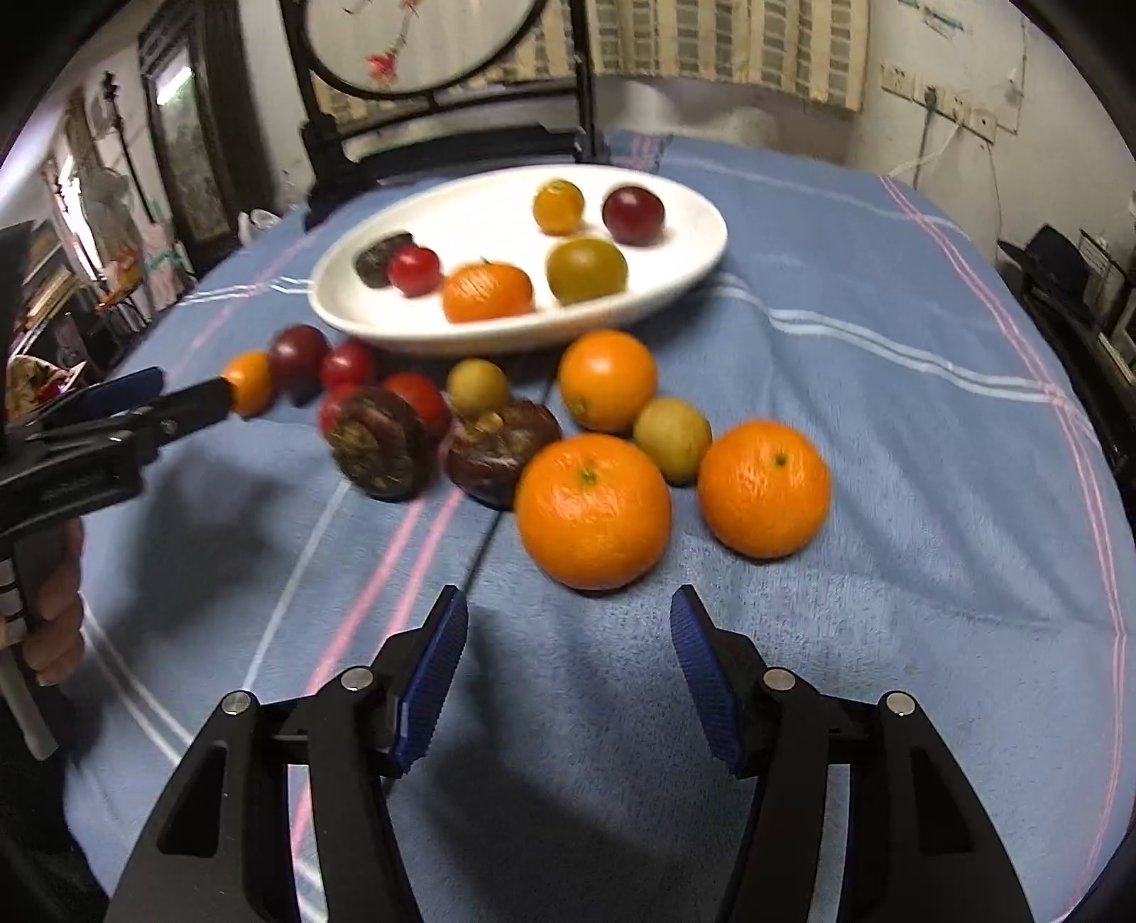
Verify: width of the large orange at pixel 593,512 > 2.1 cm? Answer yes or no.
yes

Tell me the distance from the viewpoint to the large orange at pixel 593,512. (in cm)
11.2

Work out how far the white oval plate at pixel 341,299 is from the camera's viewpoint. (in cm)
22.3

